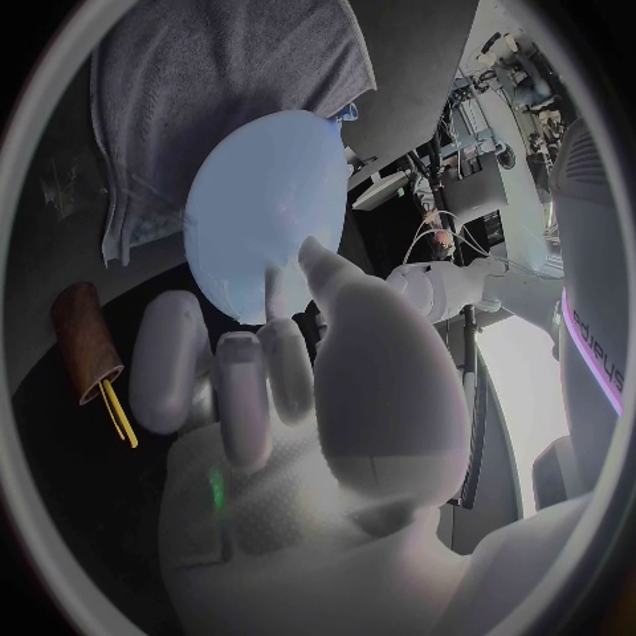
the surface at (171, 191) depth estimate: 6.0 in.
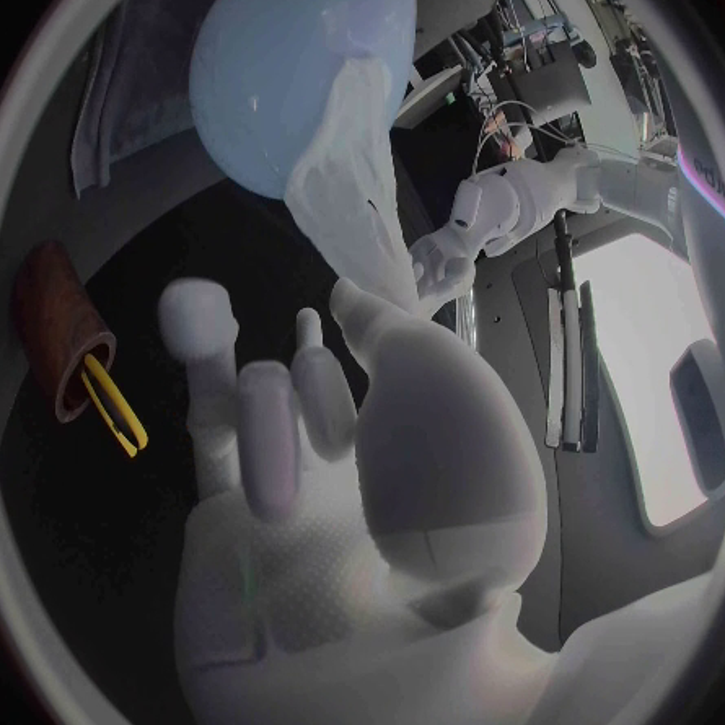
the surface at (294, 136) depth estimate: 4.1 in.
